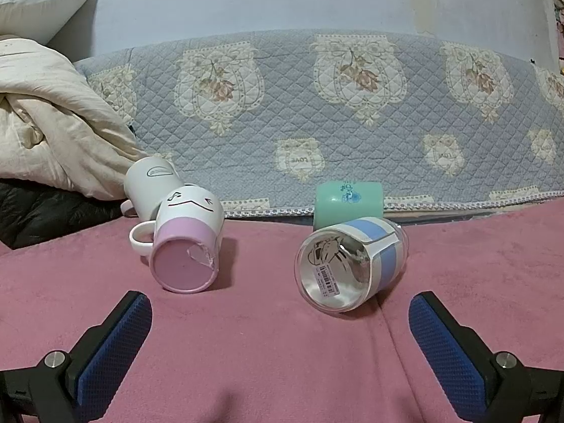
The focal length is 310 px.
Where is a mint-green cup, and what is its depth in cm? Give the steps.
Pixel: (341, 201)
Endpoints: (315, 207), (383, 194)
Apparent size = √((383 - 315)² + (207 - 194)²) = 69 px
True size ≈ 9.0 cm
Depth = focal length × true size / apparent size = 310 × 9.0 / 69 = 40.4 cm
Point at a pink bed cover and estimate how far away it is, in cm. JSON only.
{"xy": [254, 404], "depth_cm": 16.1}
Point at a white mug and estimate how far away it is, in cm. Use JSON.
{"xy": [181, 251], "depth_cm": 25.7}
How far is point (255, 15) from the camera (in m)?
0.630
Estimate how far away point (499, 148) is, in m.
0.537
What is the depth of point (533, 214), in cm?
43.3
